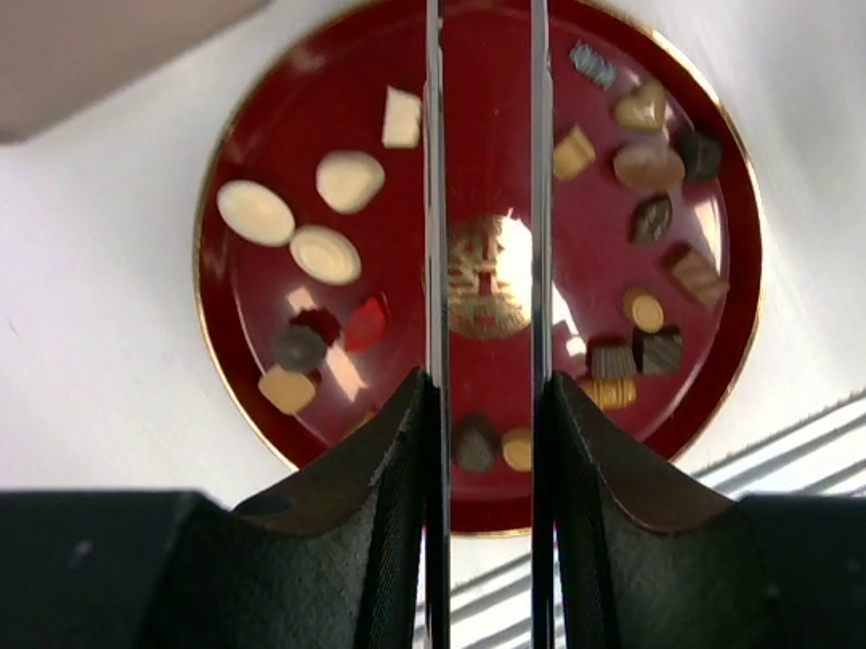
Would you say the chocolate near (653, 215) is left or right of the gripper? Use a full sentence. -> In the photo, the chocolate near (653, 215) is found to the right of the gripper.
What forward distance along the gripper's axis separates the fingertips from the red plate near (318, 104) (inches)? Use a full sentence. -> Counting only the direction the gripper points, the red plate near (318, 104) is ahead of the jaw tips by 8.2 inches.
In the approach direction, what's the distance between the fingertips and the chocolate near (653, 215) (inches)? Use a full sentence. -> The fingertips would draw level with the chocolate near (653, 215) after a forward move of 6.7 inches.
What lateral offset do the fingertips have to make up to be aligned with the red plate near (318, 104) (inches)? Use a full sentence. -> Centering the tool tip on the red plate near (318, 104) calls for a sideways translation of 3.6 inches left.
